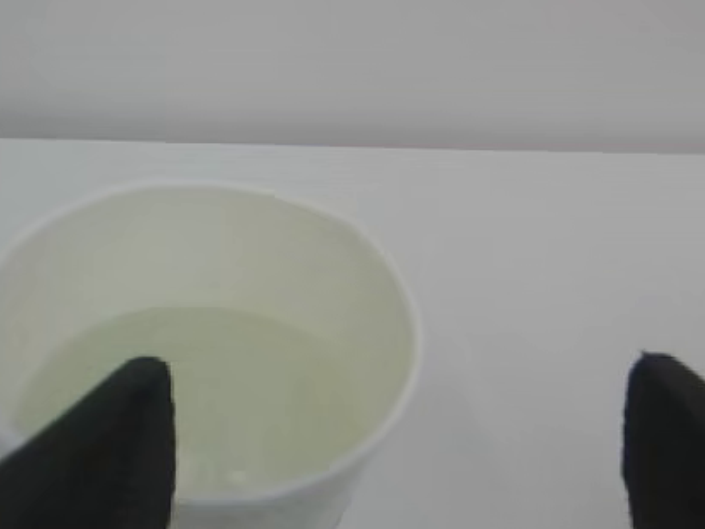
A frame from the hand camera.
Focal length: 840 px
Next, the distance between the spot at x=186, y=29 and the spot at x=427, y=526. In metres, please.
approximately 0.298 m
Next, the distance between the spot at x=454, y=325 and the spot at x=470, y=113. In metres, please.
approximately 0.208 m
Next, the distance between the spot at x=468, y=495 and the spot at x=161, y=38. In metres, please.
approximately 0.297 m
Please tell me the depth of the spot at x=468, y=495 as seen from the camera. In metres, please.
approximately 0.320 m
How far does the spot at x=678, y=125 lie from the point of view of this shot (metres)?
approximately 0.582 m
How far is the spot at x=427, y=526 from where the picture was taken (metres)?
approximately 0.308 m
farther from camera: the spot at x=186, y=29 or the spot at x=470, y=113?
the spot at x=470, y=113
